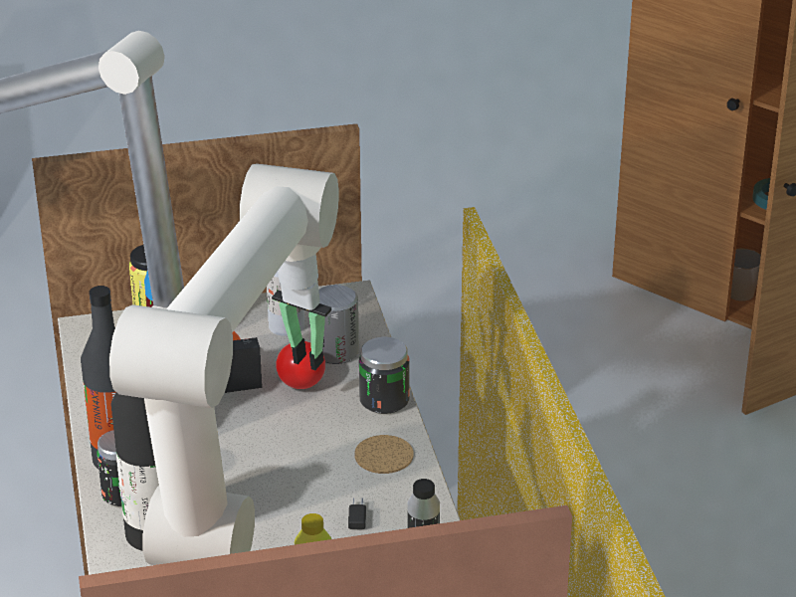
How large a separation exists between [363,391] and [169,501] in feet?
2.05

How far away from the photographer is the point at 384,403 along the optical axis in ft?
9.55

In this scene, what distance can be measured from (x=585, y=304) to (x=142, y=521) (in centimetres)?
199.6

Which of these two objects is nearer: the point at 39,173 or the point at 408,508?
the point at 408,508

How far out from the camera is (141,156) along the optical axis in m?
2.66

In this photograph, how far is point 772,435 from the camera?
4.02m

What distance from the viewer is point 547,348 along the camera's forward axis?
429.1 centimetres

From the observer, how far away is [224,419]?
2.92 metres

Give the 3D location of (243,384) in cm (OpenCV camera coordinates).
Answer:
(-24.4, 13.6, 297.4)

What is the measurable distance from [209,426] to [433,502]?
1.509 feet

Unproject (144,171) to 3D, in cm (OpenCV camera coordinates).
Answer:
(-35.9, -18.0, 266.9)

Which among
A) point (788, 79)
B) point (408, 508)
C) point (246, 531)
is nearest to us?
point (246, 531)

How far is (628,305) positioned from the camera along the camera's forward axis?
14.550ft

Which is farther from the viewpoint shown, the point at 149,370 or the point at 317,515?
the point at 317,515

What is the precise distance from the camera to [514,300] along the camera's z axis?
117.47 inches

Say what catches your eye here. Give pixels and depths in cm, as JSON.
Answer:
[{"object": "can", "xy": [340, 323], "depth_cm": 299.3}, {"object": "coaster", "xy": [383, 454], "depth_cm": 284.0}]

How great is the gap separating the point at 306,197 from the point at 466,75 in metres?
2.85

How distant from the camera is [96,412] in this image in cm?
275.2
